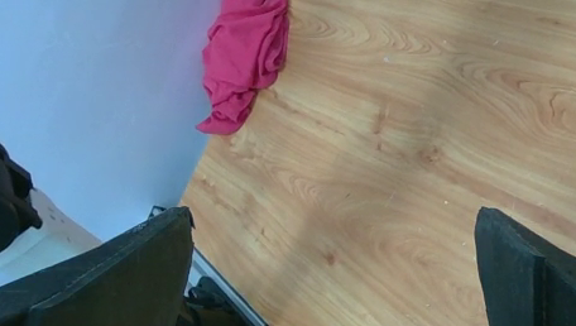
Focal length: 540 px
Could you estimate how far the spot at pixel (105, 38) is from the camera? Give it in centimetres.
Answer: 81.0 cm
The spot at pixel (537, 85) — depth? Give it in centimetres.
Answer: 49.5 cm
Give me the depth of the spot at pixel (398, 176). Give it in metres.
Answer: 0.592 m
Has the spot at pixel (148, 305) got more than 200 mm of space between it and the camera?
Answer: no
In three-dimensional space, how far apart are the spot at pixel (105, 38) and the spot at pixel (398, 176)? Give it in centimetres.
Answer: 48.1 cm
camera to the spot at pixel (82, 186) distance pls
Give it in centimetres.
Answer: 88.1 cm
